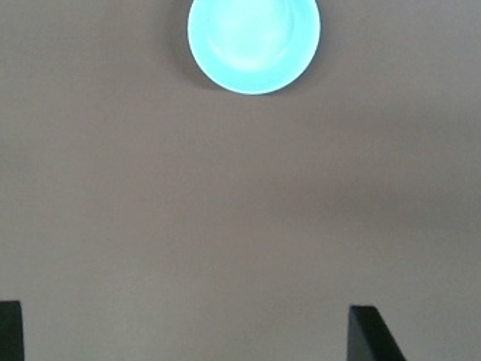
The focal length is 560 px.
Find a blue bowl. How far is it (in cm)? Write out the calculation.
Pixel: (254, 19)
Opposite edges: (188, 27), (319, 27)
Size in the image = 319 − 188 = 131 px
Physical size ≈ 12.0 cm
Distance = focal length × physical size / size in the image = 560 × 12.0 / 131 = 51.3 cm
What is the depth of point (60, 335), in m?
0.625
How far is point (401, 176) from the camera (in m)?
0.587
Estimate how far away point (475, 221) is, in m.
0.603
